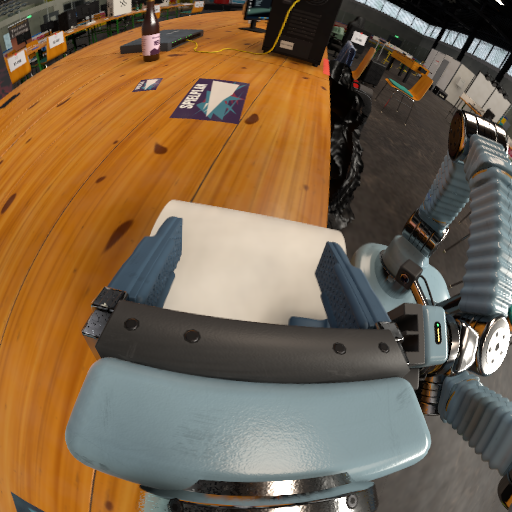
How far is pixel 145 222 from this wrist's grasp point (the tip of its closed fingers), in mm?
202

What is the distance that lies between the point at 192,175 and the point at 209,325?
1.056 ft

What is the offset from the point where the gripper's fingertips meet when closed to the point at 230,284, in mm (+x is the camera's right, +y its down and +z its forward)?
(-20, 30, 42)

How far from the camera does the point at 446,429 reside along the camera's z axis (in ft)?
2.664

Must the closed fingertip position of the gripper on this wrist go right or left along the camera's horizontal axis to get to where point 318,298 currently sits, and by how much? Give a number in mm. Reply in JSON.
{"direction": "right", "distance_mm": 57}

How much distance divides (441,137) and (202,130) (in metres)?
4.739

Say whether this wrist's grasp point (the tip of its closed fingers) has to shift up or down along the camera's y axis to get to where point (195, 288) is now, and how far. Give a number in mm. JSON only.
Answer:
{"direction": "down", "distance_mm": 33}

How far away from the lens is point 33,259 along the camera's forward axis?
22.8 centimetres

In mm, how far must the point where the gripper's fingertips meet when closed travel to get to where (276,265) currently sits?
57

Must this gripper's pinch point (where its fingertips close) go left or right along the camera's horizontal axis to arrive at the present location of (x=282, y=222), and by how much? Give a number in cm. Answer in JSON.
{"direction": "right", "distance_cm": 2.9}

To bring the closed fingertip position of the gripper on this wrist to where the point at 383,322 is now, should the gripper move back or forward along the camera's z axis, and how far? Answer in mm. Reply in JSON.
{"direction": "back", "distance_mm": 65}

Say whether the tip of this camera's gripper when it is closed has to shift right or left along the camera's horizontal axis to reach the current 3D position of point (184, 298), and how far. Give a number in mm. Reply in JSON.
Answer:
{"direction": "left", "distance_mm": 58}

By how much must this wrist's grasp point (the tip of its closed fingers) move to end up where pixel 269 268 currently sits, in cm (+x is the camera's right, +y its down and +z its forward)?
(1.4, 1.7, 5.1)

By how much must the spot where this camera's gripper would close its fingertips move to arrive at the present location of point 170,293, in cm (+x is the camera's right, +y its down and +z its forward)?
(-7.1, 3.8, 3.3)

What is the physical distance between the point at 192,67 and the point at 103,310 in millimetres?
834

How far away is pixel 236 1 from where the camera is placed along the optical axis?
15.308m

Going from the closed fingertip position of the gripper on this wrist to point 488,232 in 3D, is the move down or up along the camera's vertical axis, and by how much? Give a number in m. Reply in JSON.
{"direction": "up", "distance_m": 0.021}

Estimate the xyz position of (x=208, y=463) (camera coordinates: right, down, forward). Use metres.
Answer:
(-0.009, 0.040, 0.031)

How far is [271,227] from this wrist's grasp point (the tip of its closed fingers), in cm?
7.6

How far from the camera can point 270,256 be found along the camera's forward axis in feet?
0.681
